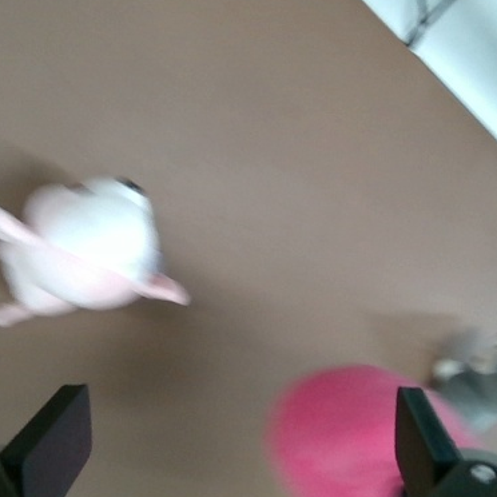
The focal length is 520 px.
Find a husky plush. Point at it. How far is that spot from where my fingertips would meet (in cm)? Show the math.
Where the fingertips would meet: pixel (242, 416), depth ≈ 16.4 cm
Husky plush: pixel (82, 247), depth ≈ 39.3 cm
Forward = object depth − fingertip depth = 39.3 − 16.4 = 22.9 cm
Right of the fingertips ≈ -13.7 cm
Down from the fingertips ≈ -4.2 cm
Total distance = √(forward² + right² + down²) = √(22.9² + (-13.7)² + (-4.2)²) = 27.0 cm
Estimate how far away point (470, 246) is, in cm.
89.8
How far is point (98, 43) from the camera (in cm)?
52.5
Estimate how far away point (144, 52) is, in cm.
55.1
